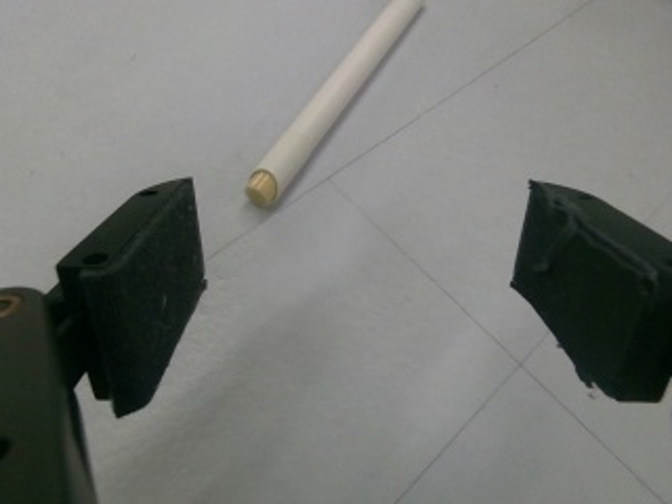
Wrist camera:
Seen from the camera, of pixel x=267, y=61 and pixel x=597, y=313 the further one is pixel x=267, y=61.
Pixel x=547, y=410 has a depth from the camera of 139 millimeters.
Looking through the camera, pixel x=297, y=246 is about 157 millimeters away.
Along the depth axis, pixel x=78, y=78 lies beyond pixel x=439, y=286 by 28 millimeters.
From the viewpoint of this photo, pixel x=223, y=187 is 165 millimeters away.
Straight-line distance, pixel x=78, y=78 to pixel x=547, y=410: 212 millimeters.
